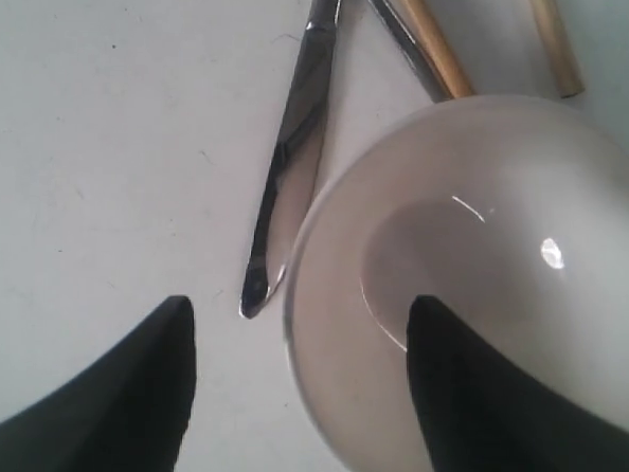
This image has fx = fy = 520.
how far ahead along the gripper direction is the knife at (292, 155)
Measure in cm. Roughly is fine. Approx. 8 centimeters
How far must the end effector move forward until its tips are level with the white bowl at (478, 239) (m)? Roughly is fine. Approx. 0.07 meters
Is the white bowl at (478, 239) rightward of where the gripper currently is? Yes
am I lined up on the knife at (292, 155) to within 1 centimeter No
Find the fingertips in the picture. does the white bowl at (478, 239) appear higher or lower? Higher
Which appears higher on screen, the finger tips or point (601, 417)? The finger tips
